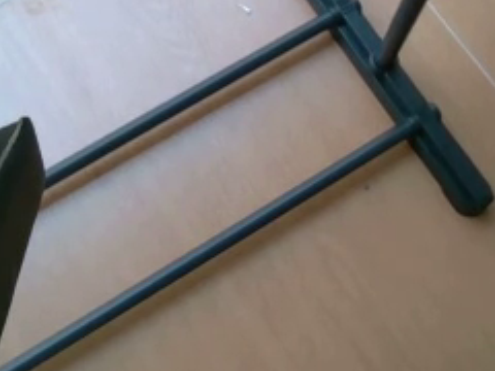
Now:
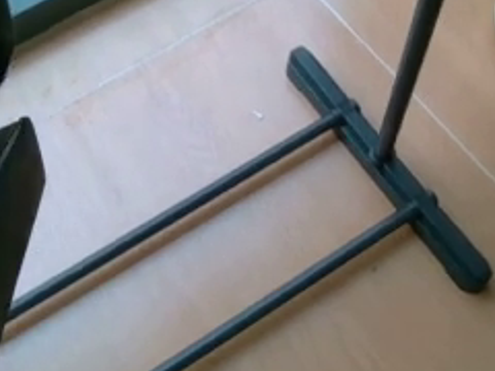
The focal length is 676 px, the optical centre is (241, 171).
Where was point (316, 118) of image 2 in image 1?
[312, 16]
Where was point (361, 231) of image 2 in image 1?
[356, 147]
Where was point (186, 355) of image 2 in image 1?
[161, 275]
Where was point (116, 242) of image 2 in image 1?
[84, 149]
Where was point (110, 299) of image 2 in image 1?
[77, 212]
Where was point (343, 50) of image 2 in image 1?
out of view
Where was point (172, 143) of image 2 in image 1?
[148, 37]
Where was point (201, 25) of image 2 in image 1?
out of view
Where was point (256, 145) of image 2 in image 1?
[243, 43]
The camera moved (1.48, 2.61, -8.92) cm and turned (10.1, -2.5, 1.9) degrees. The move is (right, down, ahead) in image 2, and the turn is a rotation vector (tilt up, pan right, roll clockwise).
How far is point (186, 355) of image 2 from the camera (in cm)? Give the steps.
Match in image 1: (161, 275)
Lens distortion: small
Corrected for the turn = (161, 275) rotated by (-10.1, 2.5, -1.9) degrees = (194, 403)
Parallax in y = 403 - 355 = 48 px
Pixels from centre = 403 - 171 = 232 px
Depth = (focal length · move down - pixels from centre · move ahead) / parallax = (676 · 2.61 - 232 · (-8.92)) / 48 = (1764.36 - (-2069.44)) / 48 = 3833.8 / 48 = 79.9 cm
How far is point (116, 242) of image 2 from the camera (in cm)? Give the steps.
Match in image 1: (84, 149)
Lens distortion: small
Corrected for the turn = (84, 149) rotated by (-10.1, 2.5, -1.9) degrees = (115, 273)
Parallax in y = 273 - 242 = 31 px
Pixels from centre = 273 - 171 = 102 px
Depth = (focal length · move down - pixels from centre · move ahead) / parallax = (676 · 2.61 - 102 · (-8.92)) / 31 = (1764.36 - (-909.84)) / 31 = 2674.2 / 31 = 86.3 cm
